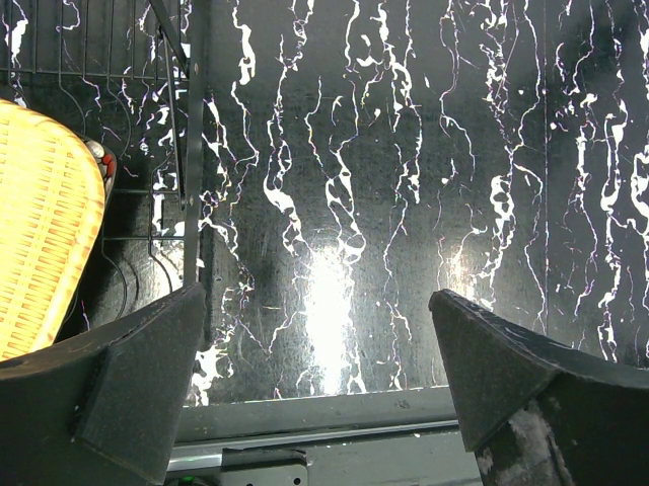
Question: the camera and the spot at [37, 294] less than 550 mm apart?
Answer: Yes.

Question: Let me know the depth of the spot at [238, 150].
Answer: I'd estimate 339 mm.

Question: Give the 3D distance separating the spot at [107, 227] and the spot at [530, 270].
Answer: It comes to 391 mm.

